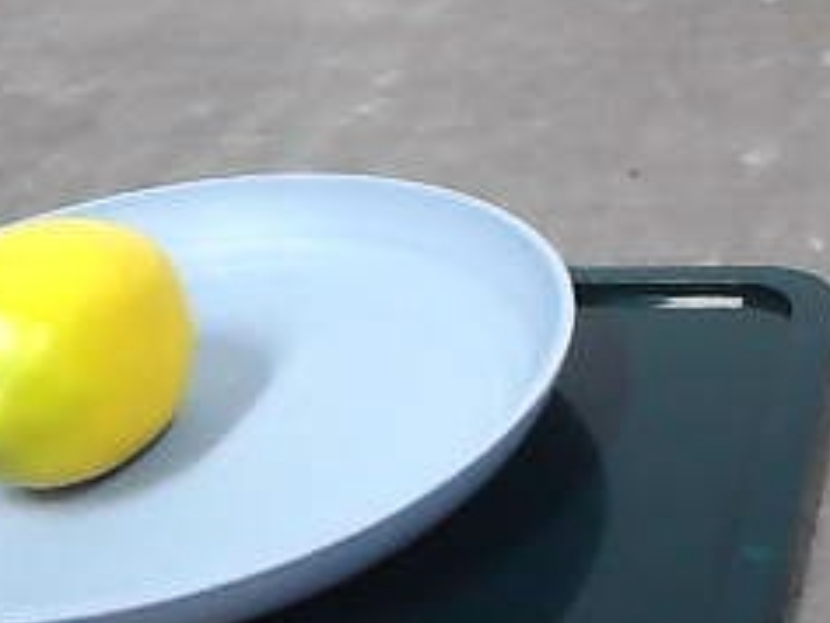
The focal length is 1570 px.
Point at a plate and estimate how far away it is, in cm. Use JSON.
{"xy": [383, 320], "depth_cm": 40.7}
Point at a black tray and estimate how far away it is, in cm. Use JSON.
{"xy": [625, 565], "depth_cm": 33.2}
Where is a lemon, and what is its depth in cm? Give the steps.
Location: (47, 372)
Opposite edges: (50, 218), (50, 484)
Apparent size = 484 − 218 = 266 px
Physical size ≈ 6.2 cm
Depth = focal length × physical size ÷ apparent size = 1570 × 6.2 ÷ 266 = 36.6 cm
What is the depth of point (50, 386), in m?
0.335
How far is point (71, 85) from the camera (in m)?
0.610
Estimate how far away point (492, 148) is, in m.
0.525
